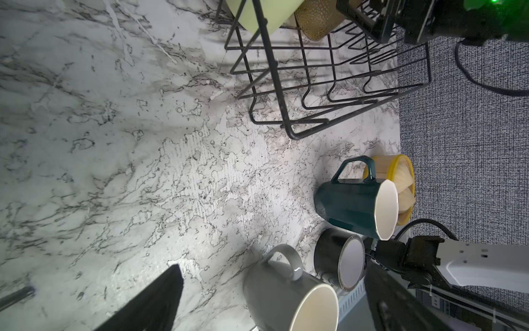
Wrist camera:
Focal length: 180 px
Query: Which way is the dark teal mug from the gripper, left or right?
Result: Right.
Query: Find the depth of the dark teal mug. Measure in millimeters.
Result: 265mm.
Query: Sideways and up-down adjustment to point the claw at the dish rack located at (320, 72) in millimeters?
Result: Right by 96mm, then up by 85mm.
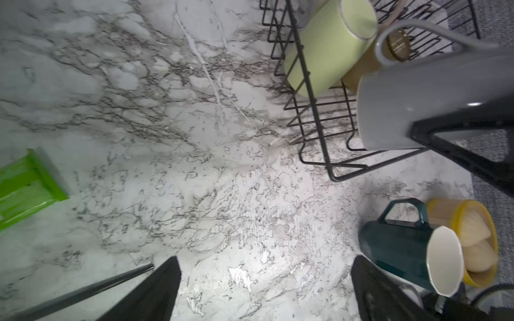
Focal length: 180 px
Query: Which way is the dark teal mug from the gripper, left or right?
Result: Right.
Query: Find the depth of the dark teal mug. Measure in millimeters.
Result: 237mm.
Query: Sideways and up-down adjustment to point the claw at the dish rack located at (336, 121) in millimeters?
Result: Right by 141mm, then up by 5mm.
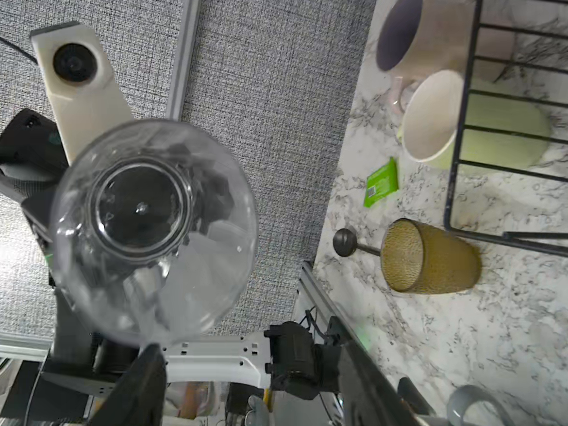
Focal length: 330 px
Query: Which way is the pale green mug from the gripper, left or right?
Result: Right.
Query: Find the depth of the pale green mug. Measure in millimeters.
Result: 343mm.
